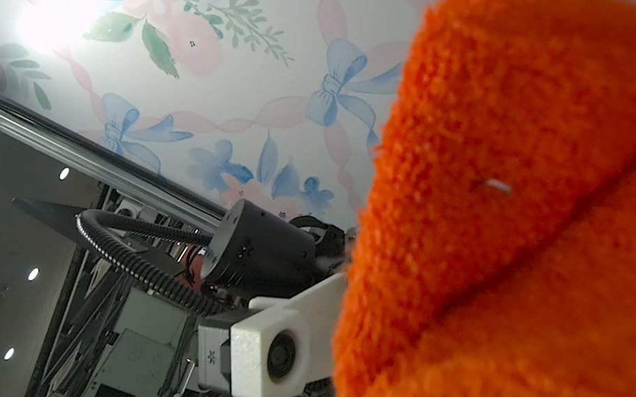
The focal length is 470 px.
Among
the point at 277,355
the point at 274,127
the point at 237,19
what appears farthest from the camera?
the point at 274,127

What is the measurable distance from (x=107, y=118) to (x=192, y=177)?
16.2 centimetres

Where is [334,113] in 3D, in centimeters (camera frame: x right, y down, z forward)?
(3.1, -13.2, 76.0)

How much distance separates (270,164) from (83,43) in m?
0.333

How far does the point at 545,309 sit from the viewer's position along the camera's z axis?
0.189 ft

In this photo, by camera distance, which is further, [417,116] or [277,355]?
[277,355]

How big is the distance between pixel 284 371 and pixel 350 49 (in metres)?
0.561

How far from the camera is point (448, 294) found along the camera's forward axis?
0.213ft

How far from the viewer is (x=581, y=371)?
0.051 m

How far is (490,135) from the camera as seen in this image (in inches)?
2.32

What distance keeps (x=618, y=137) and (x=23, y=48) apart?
3.038 ft

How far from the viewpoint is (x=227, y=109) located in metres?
0.796

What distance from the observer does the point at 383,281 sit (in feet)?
0.219

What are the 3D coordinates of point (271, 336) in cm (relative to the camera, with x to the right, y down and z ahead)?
(-1.9, 5.6, 21.8)

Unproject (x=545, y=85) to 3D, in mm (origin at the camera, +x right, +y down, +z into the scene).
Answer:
(30, -14, 56)

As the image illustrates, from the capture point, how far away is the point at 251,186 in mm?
869

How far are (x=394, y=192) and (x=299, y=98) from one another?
0.711m

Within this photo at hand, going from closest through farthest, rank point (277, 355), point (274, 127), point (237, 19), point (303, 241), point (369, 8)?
point (277, 355), point (303, 241), point (369, 8), point (237, 19), point (274, 127)

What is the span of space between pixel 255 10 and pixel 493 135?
27.40 inches

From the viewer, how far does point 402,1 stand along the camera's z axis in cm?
65.1

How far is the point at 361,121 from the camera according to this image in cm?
75.8

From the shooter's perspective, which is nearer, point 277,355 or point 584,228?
point 584,228

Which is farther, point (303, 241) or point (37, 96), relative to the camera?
point (37, 96)
